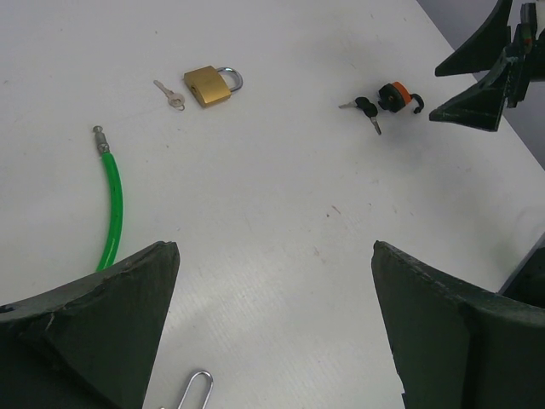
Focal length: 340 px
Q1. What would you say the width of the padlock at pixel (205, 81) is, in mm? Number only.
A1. 49

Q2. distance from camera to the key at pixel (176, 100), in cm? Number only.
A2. 40.2

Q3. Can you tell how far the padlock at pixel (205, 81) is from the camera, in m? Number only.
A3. 0.407

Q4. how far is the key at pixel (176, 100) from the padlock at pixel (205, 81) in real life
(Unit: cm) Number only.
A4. 4.2

